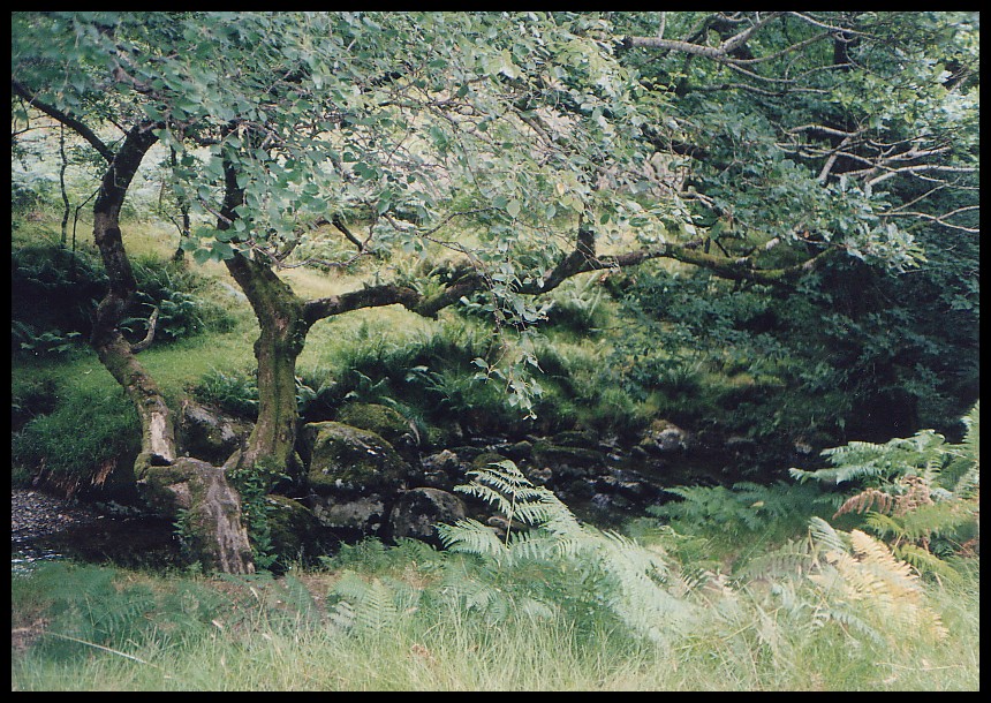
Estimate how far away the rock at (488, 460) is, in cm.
744.5
